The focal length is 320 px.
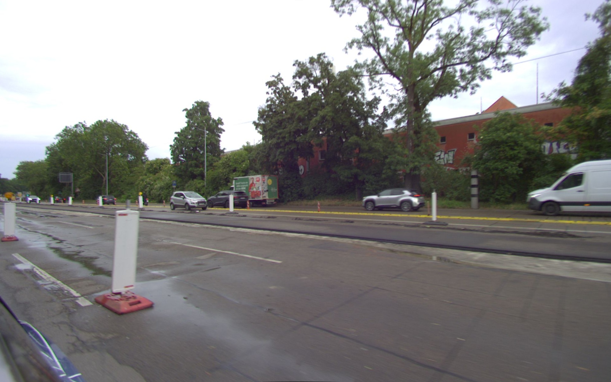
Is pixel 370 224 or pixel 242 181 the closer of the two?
pixel 370 224

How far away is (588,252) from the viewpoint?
6.88 m

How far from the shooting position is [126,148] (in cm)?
7400

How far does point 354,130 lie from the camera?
26.0m

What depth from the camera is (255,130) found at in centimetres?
3765

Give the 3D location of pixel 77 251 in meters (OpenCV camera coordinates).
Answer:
(-6.32, 1.70, 8.97)

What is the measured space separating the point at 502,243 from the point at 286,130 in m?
22.6

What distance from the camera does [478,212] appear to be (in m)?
19.2

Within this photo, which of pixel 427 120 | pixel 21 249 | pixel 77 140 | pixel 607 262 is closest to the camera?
pixel 607 262

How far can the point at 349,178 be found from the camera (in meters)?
26.5

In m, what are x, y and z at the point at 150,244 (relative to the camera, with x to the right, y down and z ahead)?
(-4.73, 1.69, 10.02)

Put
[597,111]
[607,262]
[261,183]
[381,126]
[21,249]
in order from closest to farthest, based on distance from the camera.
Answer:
[607,262]
[21,249]
[597,111]
[381,126]
[261,183]

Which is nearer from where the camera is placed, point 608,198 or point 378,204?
point 608,198

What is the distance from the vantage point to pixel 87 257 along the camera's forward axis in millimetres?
8146

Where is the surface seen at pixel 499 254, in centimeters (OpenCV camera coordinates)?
(458, 145, 731)

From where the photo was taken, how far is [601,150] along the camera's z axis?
18.1 metres

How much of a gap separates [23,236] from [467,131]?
3140 cm

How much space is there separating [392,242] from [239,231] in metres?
6.79

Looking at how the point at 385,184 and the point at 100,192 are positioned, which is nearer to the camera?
the point at 385,184

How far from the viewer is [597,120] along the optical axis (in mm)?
16732

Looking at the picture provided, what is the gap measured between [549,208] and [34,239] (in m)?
22.7

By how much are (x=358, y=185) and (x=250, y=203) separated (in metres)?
9.47

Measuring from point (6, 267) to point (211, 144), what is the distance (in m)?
38.5
